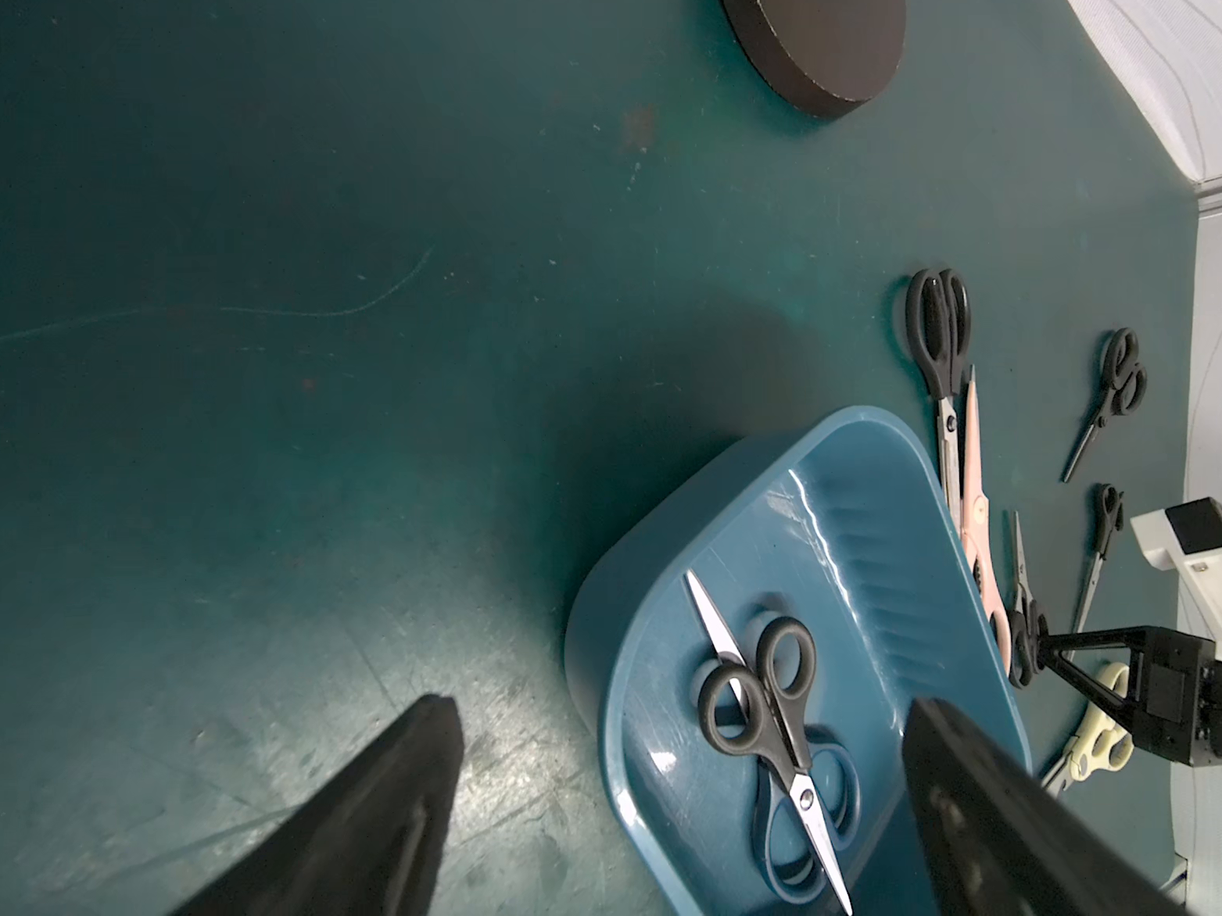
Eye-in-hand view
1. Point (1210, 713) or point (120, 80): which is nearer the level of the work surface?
Point (120, 80)
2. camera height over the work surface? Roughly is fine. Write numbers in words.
Nineteen centimetres
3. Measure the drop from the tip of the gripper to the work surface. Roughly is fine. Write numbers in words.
Eleven centimetres
